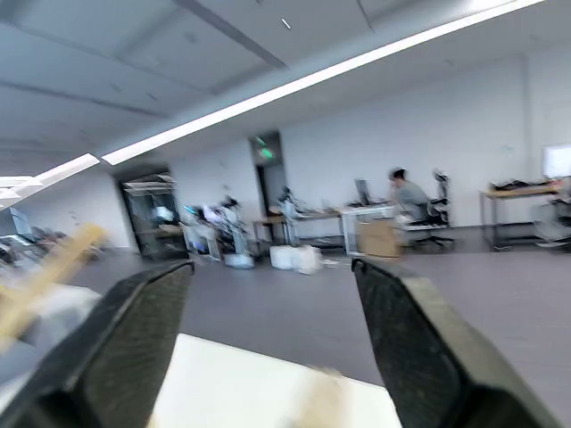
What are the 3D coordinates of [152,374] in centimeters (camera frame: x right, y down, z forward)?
(-3.4, 3.6, 7.0)

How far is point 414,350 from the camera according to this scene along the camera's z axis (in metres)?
0.062

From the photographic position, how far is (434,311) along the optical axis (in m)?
0.062

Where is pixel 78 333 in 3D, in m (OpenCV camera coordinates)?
(-0.046, 0.022, 0.061)

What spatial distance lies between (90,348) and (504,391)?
0.079 m

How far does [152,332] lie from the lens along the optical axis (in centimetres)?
7.1

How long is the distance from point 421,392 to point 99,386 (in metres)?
0.069

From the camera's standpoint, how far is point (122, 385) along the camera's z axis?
6.1cm

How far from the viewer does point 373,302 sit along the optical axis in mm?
82

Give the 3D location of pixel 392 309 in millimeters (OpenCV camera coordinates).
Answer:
(29, 20, 71)

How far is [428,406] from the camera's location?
5.9 centimetres

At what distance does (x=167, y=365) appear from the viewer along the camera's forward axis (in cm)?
7.9

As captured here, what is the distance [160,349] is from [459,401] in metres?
0.071

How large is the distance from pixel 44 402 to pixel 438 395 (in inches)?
3.04

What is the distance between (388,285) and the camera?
0.074 meters

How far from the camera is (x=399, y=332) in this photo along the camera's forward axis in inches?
2.66

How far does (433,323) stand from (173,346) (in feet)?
0.237
